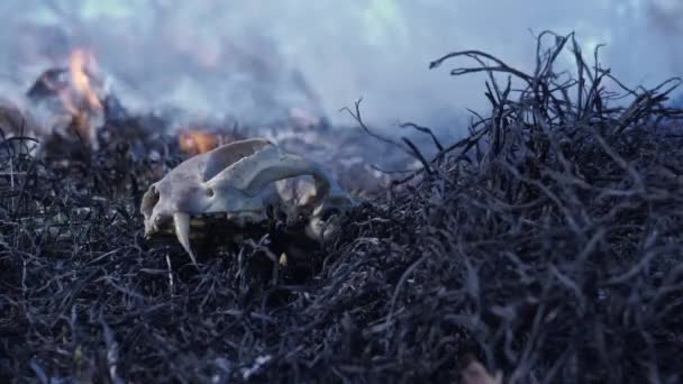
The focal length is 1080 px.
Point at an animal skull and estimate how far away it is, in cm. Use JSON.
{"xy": [239, 192], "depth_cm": 91.2}
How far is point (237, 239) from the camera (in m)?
0.921
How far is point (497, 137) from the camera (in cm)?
87.5
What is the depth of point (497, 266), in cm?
74.9
